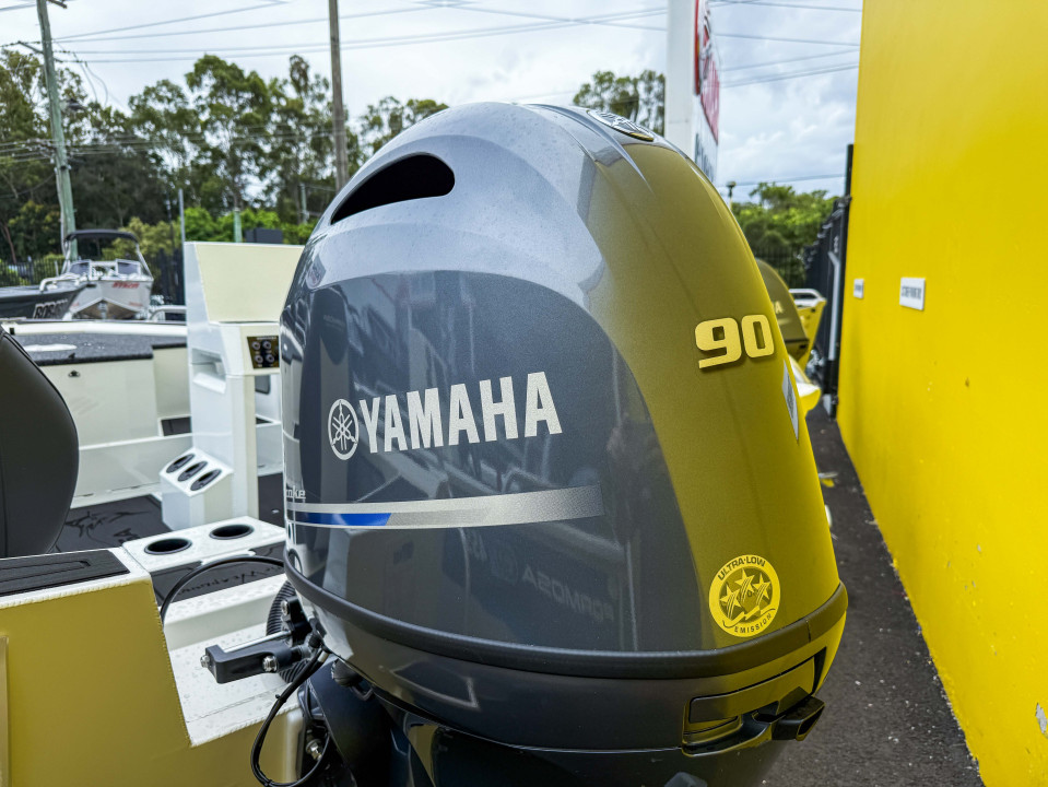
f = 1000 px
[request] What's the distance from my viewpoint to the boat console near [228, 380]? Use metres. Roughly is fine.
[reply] 3.5 m
